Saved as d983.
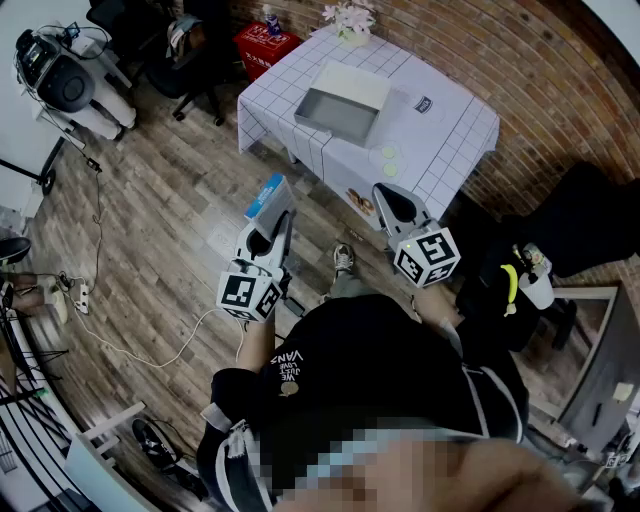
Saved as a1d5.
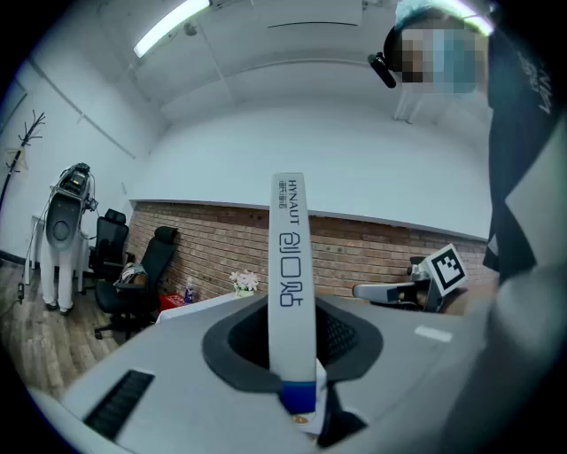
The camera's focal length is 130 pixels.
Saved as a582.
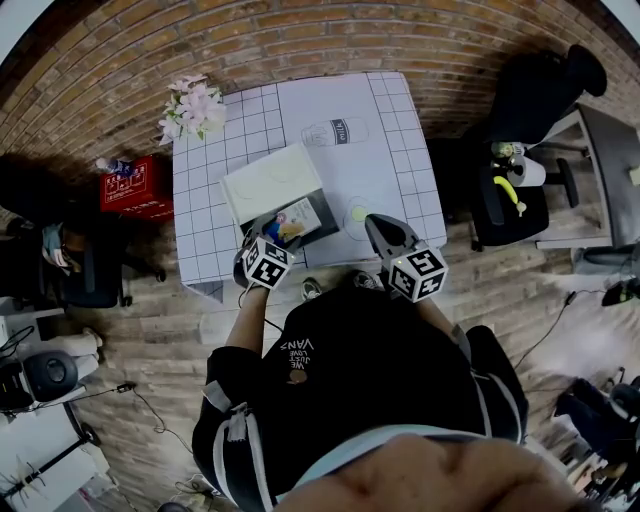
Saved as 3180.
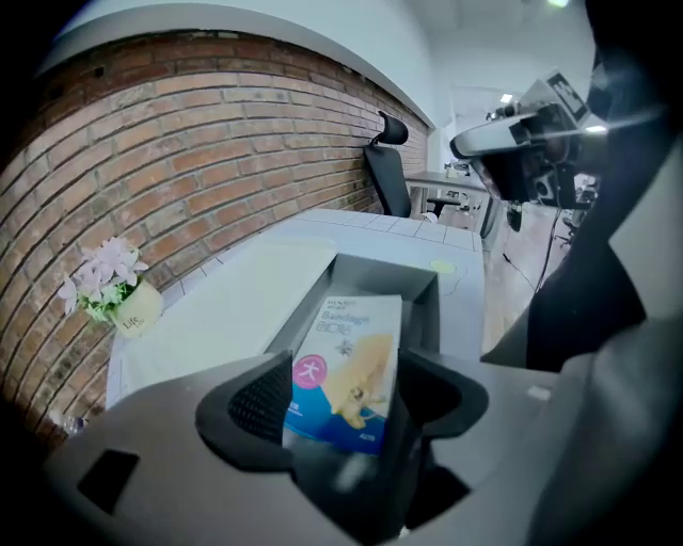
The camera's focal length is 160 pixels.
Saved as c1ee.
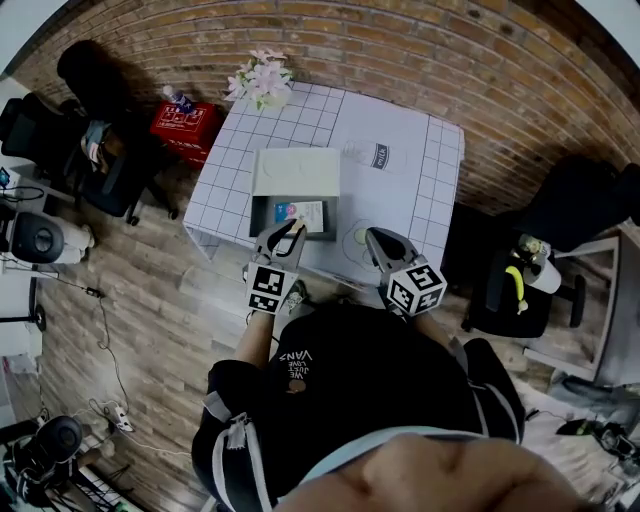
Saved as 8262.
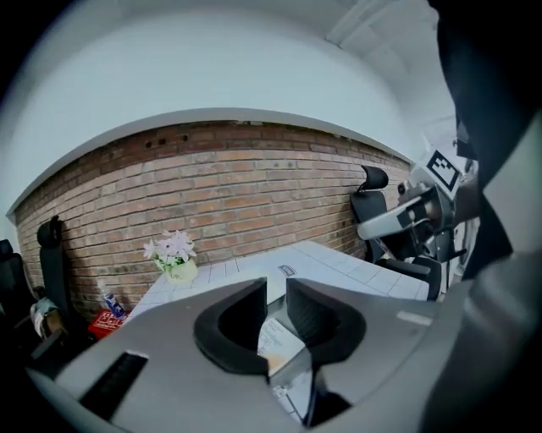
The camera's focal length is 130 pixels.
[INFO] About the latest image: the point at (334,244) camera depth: 0.85 metres
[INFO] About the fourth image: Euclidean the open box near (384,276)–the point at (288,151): 0.59 metres
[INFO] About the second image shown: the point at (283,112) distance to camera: 1.27 metres
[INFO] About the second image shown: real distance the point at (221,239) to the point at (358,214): 1.10 metres
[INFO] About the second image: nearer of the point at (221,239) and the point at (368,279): the point at (368,279)
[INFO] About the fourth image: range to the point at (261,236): 0.48 metres
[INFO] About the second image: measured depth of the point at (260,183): 1.03 metres
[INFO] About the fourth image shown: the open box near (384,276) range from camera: 0.20 metres
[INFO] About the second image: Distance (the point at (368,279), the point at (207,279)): 1.28 metres
